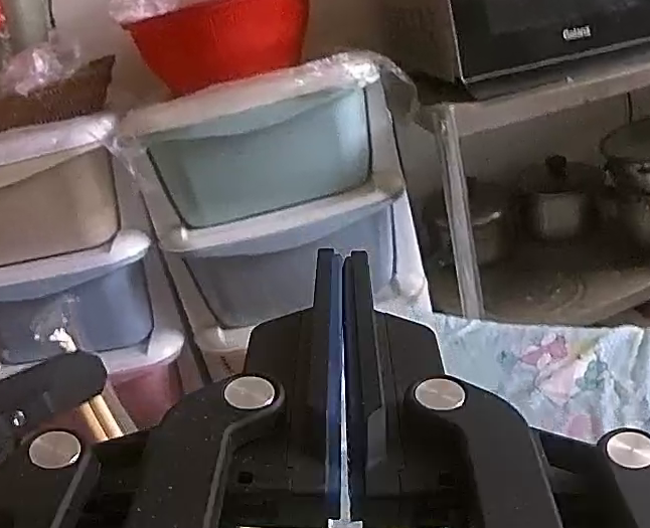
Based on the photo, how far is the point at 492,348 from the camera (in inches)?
25.31

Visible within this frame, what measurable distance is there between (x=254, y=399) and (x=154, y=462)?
1.8cm

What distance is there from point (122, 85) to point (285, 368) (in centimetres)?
99.6

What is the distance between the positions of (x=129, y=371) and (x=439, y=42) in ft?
2.057

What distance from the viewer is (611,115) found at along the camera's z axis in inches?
45.12

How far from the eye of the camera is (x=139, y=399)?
88.4cm

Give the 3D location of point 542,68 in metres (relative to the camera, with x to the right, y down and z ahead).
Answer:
(0.290, -0.249, 0.753)

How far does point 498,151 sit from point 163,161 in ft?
2.159

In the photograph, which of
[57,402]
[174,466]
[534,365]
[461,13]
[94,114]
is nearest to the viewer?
[174,466]

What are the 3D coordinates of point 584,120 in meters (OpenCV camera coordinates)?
(0.521, -0.270, 1.139)

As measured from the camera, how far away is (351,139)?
78.9cm

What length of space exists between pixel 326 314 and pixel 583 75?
774 millimetres

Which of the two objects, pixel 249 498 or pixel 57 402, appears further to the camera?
pixel 57 402

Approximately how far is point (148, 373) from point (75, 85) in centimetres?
41.7

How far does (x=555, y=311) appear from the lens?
0.915m

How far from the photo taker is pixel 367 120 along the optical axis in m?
0.794

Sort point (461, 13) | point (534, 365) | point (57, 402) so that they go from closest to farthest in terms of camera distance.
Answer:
point (57, 402) < point (534, 365) < point (461, 13)

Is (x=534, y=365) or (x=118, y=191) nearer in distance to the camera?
(x=534, y=365)

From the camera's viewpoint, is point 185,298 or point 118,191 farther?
point 185,298

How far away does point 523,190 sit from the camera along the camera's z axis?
1.082m

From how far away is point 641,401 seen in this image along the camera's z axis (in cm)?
49.7

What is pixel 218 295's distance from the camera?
86.1 centimetres

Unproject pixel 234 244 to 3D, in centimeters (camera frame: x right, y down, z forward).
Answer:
(-11.4, -2.3, 78.7)
